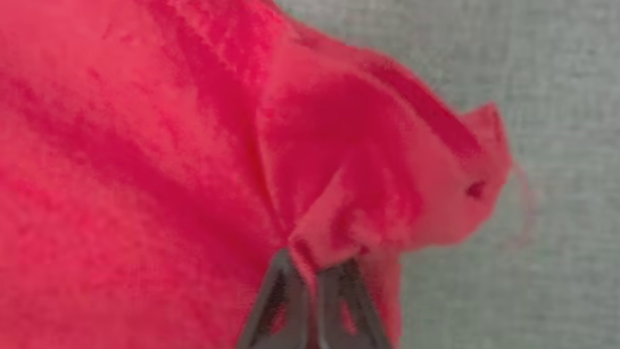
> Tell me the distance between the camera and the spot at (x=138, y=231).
12.9 centimetres
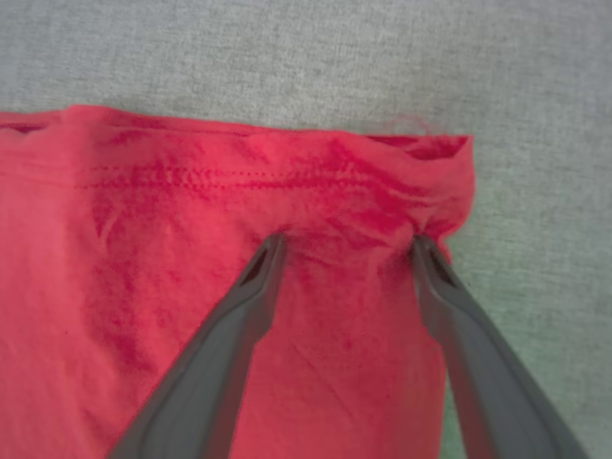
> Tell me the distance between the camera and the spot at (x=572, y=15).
9.3 centimetres
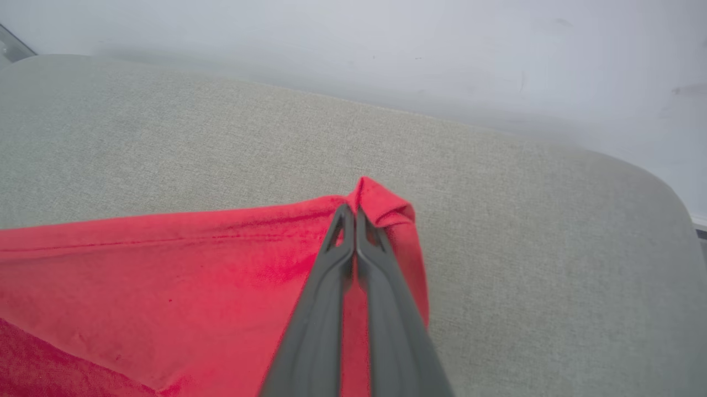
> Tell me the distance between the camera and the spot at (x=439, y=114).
49.5 centimetres
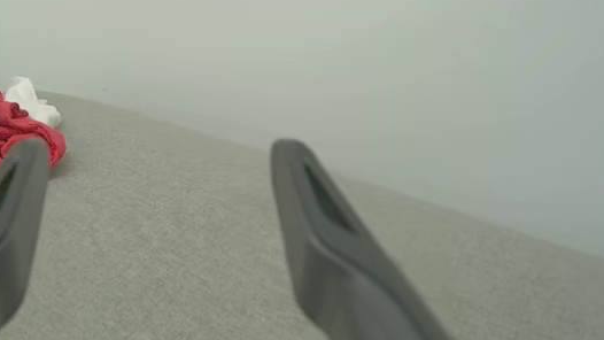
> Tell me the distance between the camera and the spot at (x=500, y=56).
55.5 centimetres
